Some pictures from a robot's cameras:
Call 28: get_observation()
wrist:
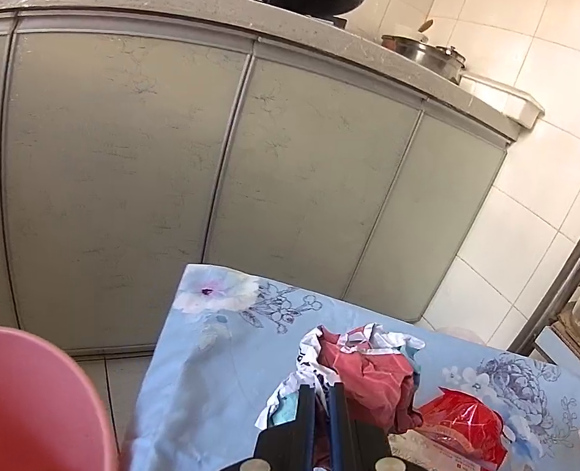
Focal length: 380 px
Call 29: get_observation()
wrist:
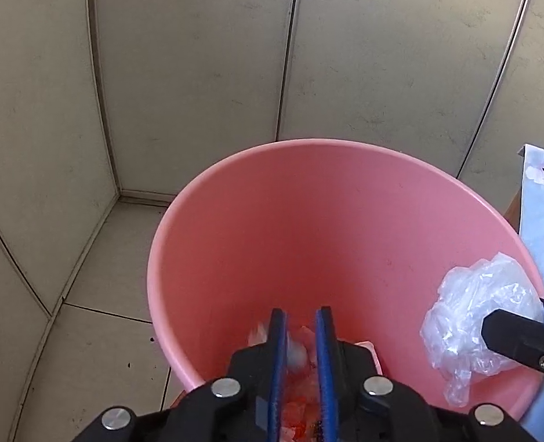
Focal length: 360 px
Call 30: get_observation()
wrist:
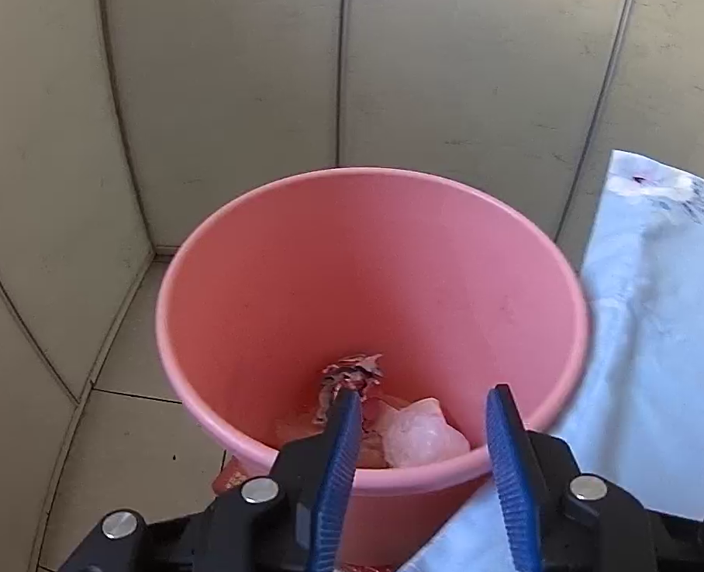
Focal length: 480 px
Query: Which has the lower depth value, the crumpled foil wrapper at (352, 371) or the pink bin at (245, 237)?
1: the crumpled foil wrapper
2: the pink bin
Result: 2
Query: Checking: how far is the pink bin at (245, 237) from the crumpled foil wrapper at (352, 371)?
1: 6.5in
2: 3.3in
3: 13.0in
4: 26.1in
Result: 1
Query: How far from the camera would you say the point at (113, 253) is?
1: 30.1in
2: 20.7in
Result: 1
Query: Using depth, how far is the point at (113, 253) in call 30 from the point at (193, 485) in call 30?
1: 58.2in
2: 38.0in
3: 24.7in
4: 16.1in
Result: 4
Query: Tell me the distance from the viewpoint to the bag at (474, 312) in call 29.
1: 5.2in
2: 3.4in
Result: 1
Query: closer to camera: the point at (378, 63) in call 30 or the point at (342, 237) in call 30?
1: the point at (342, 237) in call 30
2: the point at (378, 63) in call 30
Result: 1
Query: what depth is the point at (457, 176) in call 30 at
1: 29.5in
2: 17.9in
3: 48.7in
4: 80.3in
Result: 1
